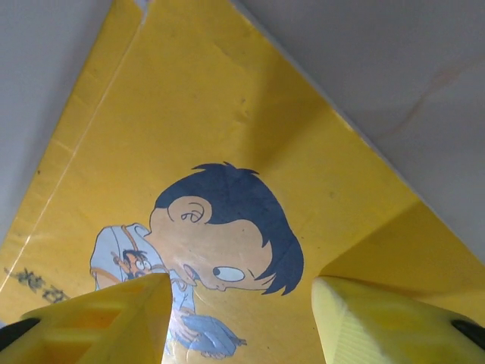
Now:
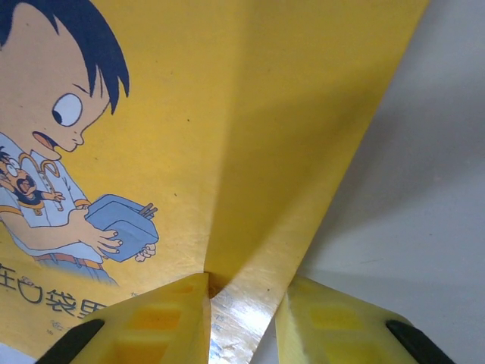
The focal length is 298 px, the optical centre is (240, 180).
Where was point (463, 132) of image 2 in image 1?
out of view
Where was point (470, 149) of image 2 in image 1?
out of view
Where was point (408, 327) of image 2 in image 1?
on the gripper
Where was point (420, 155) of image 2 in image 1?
out of view
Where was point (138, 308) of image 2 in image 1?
on the gripper
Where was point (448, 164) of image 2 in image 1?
out of view
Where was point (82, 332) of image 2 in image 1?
on the gripper
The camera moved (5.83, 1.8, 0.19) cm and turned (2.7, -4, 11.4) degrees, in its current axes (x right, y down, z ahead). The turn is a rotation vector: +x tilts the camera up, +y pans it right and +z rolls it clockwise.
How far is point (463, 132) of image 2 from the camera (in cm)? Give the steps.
Match in image 1: out of view, so can't triangulate
Depth ~ 6.2 cm
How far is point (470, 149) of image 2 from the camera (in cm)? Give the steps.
Match in image 1: out of view, so can't triangulate
Depth ~ 6.3 cm
